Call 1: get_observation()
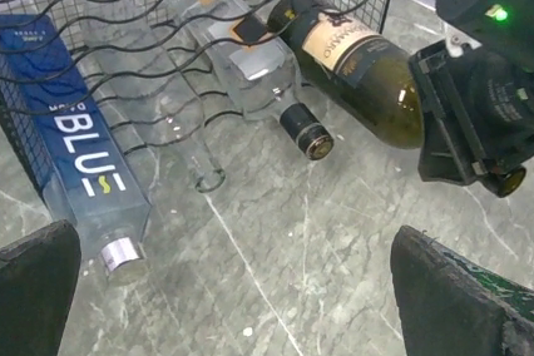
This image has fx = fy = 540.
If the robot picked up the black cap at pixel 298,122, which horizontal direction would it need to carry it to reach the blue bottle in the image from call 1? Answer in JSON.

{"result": "left"}

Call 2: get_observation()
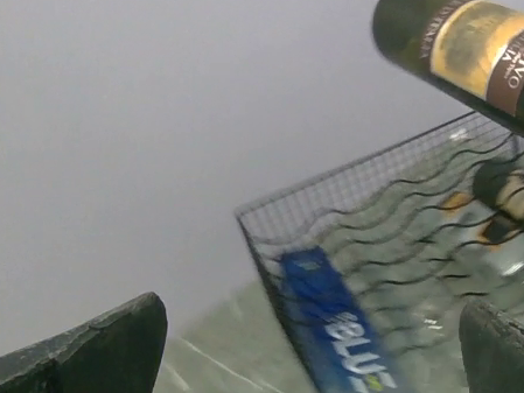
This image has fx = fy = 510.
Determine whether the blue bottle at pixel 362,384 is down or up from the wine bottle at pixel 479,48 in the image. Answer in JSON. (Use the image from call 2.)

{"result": "down"}

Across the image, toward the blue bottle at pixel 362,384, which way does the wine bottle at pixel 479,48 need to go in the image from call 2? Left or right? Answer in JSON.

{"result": "left"}

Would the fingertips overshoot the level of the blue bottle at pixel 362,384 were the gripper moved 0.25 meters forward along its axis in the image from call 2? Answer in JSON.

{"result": true}

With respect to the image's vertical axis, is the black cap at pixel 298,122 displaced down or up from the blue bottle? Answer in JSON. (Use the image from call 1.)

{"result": "up"}

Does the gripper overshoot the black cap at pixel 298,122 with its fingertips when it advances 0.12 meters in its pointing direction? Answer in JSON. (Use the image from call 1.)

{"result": false}

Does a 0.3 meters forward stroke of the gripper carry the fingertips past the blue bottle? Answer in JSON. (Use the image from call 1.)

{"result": true}

